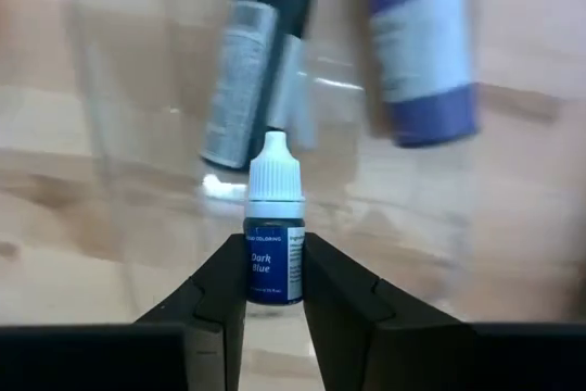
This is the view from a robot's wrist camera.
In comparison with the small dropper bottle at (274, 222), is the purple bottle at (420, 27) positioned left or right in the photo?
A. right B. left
A.

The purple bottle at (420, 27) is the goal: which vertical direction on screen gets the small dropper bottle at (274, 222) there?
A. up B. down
A.

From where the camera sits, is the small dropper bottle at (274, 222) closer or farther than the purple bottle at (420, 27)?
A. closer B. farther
A.

